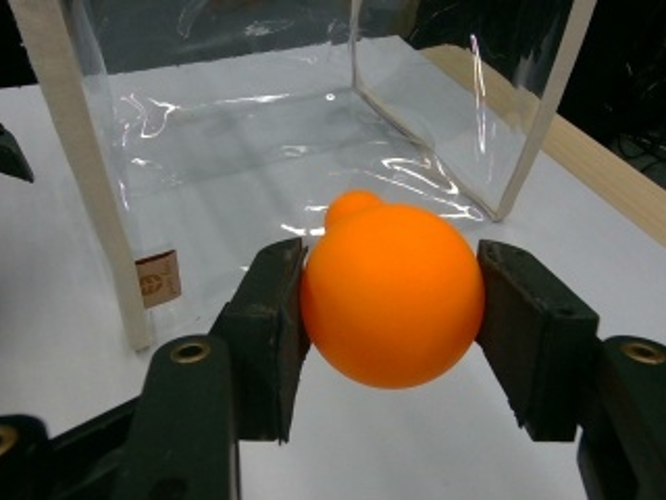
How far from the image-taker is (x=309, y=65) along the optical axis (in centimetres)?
44.0

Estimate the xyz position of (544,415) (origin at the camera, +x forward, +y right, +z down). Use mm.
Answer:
(71, 34, 27)

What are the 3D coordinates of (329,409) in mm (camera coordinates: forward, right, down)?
(219, -1, 77)

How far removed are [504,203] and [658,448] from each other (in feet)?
0.903

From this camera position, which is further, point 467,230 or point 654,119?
point 654,119

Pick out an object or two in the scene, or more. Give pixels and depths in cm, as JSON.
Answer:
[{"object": "orange ball", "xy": [392, 292], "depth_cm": 7.2}]

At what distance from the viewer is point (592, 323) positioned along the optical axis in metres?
0.064

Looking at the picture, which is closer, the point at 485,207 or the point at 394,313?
the point at 394,313

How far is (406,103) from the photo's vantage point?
0.401 metres

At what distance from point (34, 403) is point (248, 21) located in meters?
0.322

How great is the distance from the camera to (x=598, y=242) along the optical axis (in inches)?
12.18

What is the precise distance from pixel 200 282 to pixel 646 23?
160.2 cm

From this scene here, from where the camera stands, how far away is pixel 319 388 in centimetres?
22.5

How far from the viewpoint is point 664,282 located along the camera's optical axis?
0.288 meters

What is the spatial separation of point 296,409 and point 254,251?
0.103m

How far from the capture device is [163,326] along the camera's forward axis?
24.2 cm

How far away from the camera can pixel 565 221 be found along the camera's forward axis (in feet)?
1.053

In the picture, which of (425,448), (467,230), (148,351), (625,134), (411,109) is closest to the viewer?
(425,448)
